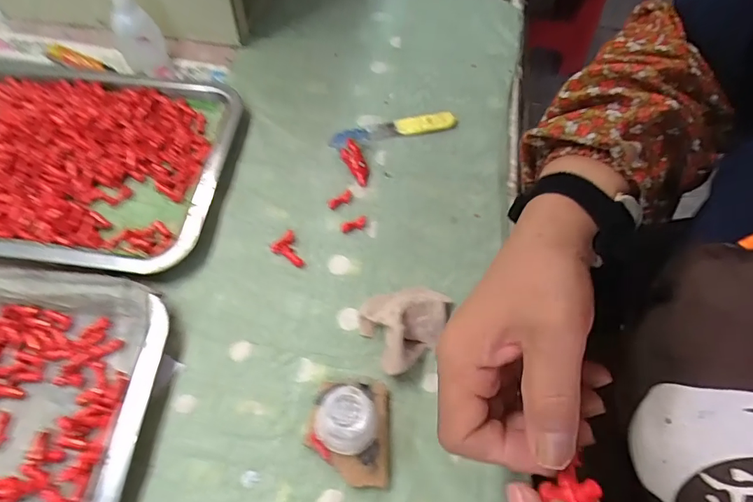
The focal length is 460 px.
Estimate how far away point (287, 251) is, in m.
0.378
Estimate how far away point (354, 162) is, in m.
0.405
